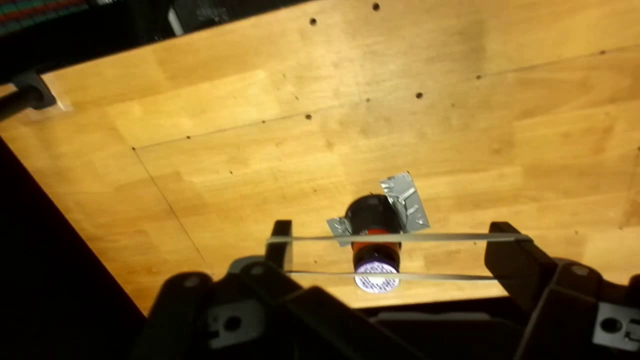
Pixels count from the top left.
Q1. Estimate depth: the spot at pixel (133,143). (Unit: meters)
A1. About 0.603 m.

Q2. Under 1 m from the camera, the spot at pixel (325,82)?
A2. Yes.

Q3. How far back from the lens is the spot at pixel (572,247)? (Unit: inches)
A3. About 25.0 in.

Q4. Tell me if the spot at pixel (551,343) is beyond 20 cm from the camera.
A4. No.

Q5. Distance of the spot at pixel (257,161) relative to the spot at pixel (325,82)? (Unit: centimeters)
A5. About 17.6 cm.

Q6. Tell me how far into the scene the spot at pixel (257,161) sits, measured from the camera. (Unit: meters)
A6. About 0.600 m.

